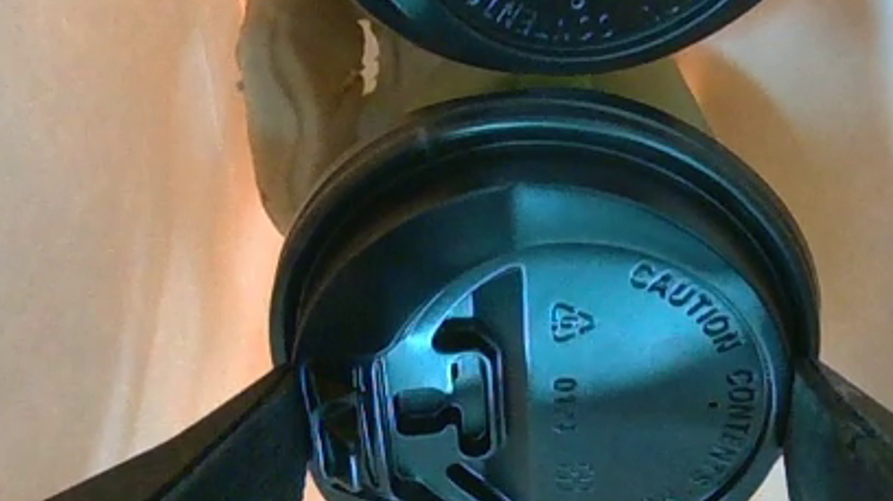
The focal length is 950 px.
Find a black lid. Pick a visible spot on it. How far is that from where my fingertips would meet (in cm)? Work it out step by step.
Where the fingertips would meet: at (549, 375), depth ≈ 14.9 cm
Black lid: at (543, 327), depth ≈ 13.5 cm
Forward = object depth − fingertip depth = 13.5 − 14.9 = -1.4 cm
Right of the fingertips ≈ -0.1 cm
Down from the fingertips ≈ -0.9 cm
Total distance = √(forward² + right² + down²) = √((-1.4)² + (-0.1)² + (-0.9)²) = 1.7 cm
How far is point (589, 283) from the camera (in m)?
0.131
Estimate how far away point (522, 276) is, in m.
0.131
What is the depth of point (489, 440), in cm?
14.4
